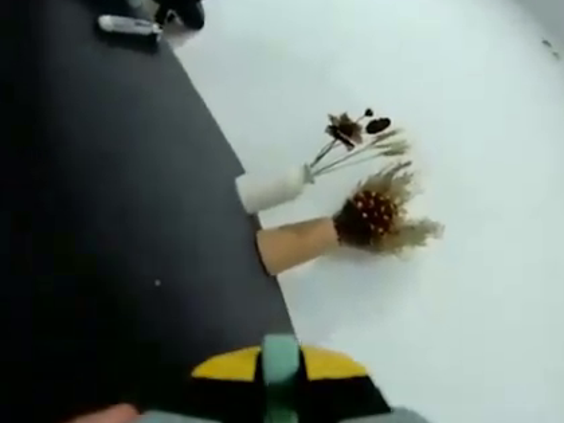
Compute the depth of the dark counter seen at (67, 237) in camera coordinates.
8.2 centimetres
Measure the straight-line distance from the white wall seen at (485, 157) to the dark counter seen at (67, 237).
84.5 centimetres
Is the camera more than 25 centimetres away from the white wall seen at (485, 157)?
yes
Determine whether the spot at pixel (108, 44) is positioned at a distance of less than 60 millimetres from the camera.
no
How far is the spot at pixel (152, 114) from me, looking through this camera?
19.7 centimetres
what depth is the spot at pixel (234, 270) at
29.7 centimetres
